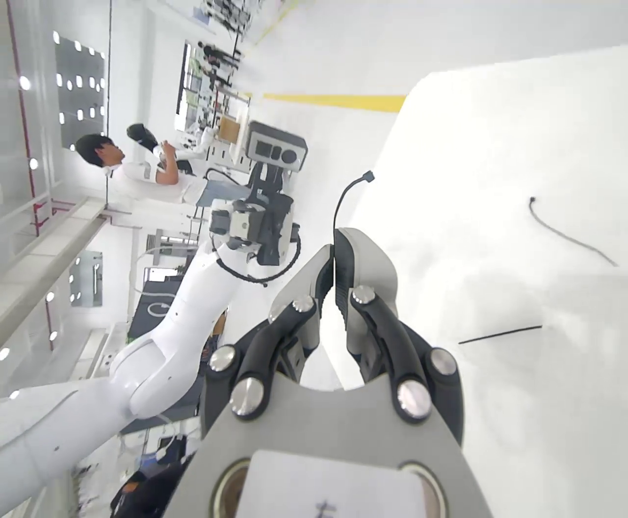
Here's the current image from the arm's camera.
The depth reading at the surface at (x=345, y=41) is 2.05 meters.
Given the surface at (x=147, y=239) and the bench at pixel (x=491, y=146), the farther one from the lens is the surface at (x=147, y=239).
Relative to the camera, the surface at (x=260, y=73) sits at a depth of 4.55 meters.
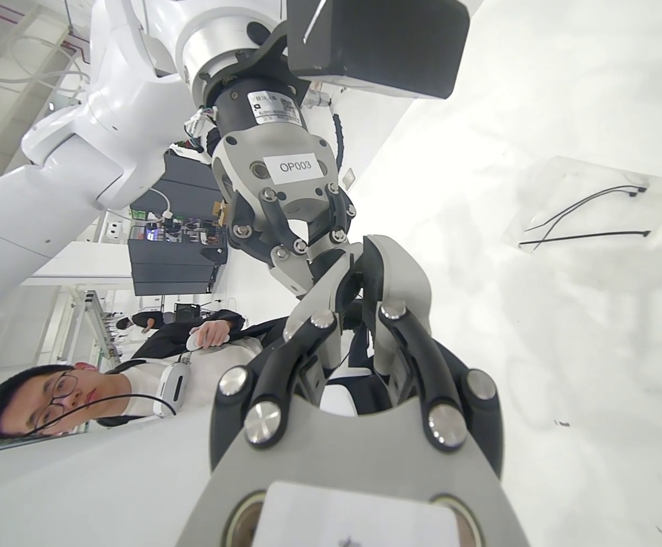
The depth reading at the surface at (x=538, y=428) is 0.24 meters.
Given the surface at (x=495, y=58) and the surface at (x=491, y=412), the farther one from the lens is the surface at (x=495, y=58).
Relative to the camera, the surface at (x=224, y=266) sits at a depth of 5.07 meters.
